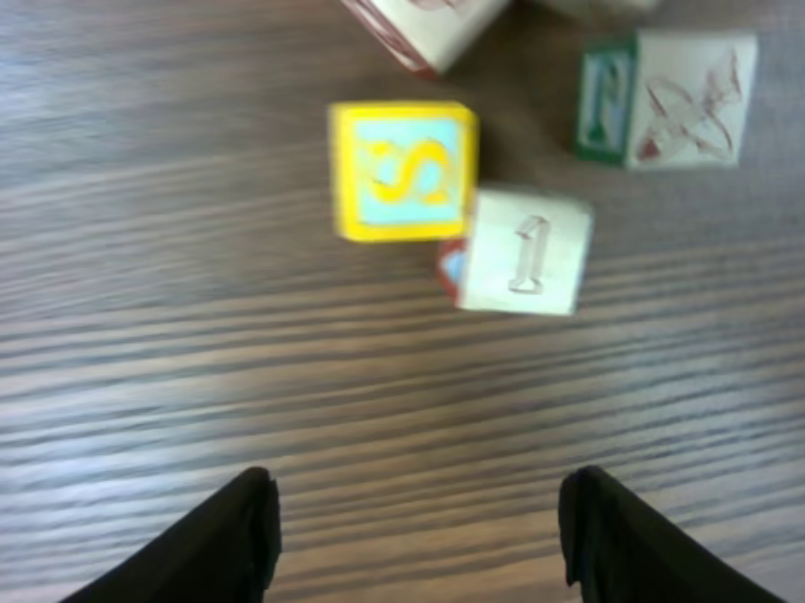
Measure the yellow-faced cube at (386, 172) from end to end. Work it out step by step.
Physical span ≈ 3.1 cm
Endpoints: (334, 172), (473, 172)
Span in the image = 473 − 334 = 139 px
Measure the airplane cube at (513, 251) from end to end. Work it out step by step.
Physical span ≈ 3.7 cm
Endpoints: (441, 246), (586, 256)
Span in the image = √((586 − 441)² + (256 − 246)²) = 145 px
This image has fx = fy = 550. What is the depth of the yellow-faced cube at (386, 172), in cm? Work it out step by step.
Depth = focal length × physical span / span in the image = 550 × 3.1 / 139 = 12.3 cm
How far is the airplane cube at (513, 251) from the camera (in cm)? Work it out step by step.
Depth = focal length × physical span / span in the image = 550 × 3.7 / 145 = 14.0 cm
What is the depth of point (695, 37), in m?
0.12
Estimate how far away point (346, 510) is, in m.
0.18
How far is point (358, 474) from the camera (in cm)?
18.1
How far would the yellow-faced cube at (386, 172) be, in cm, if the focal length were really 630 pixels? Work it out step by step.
Depth = focal length × physical span / span in the image = 630 × 3.1 / 139 = 14.1 cm
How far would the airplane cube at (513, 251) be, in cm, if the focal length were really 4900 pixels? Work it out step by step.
Depth = focal length × physical span / span in the image = 4900 × 3.7 / 145 = 125.0 cm
